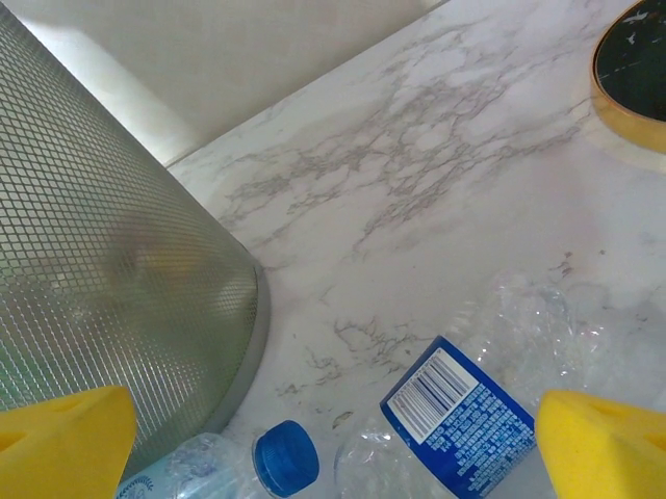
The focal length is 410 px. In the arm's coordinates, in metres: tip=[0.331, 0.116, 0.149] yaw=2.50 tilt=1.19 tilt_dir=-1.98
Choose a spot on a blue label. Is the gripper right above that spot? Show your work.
Blue label: at (463, 411)
Spot straight below the gripper: (447, 479)
Gap right in the image ≈ 0.012 m
Gap up in the image ≈ 0.022 m
Image right, in the arm's axes = (cos(yaw), sin(yaw)) = (cos(2.50), sin(2.50)) = (-0.801, 0.598)
Image up, in the arm's axes = (-sin(yaw), cos(yaw)) = (-0.598, -0.801)
Move = gap right × image right + gap up × image up = 0.012 × (-0.801, 0.598) + 0.022 × (-0.598, -0.801) = (-0.023, -0.010) m
Target = tip + move = (0.331, 0.116) + (-0.023, -0.010) = (0.308, 0.106) m
Distance to move = √((-0.023)² + (-0.010)²) = 0.025 m
Lined up (within 0.02 m)? 0.025 ≥ 0.02, so no
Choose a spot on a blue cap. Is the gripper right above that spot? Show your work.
Blue cap: at (286, 456)
Spot straight below the gripper: (447, 479)
Gap right in the image ≈ -0.075 m
Gap up in the image ≈ 0.017 m
Image right, in the arm's axes = (cos(yaw), sin(yaw)) = (cos(2.50), sin(2.50)) = (-0.801, 0.598)
Image up, in the arm's axes = (-sin(yaw), cos(yaw)) = (-0.598, -0.801)
Move = gap right × image right + gap up × image up = -0.075 × (-0.801, 0.598) + 0.017 × (-0.598, -0.801) = (0.050, -0.058) m
Target = tip + move = (0.331, 0.116) + (0.050, -0.058) = (0.381, 0.058) m
Distance to move = √(0.050² + (-0.058)²) = 0.077 m
Lined up (within 0.02 m)? 0.077 ≥ 0.02, so no
